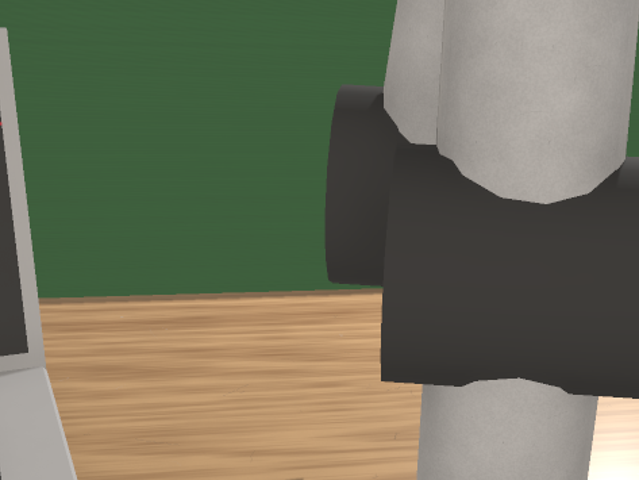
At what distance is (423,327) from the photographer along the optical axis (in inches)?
12.16

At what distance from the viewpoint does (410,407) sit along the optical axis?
24.20 inches

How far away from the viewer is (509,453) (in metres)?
0.328

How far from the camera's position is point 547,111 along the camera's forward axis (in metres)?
0.303

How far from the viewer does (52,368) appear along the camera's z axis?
0.660 meters

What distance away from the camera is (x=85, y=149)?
0.884m

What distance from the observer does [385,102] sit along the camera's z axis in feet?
1.279
